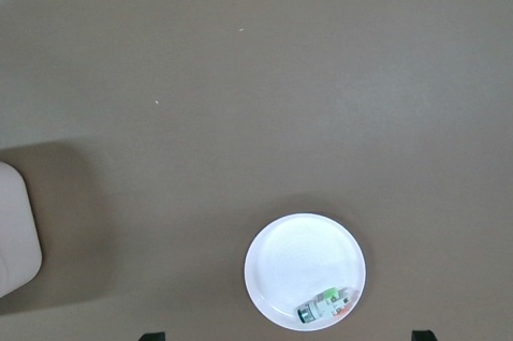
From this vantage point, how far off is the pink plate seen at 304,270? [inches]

25.4

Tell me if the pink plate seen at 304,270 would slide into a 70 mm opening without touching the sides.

no

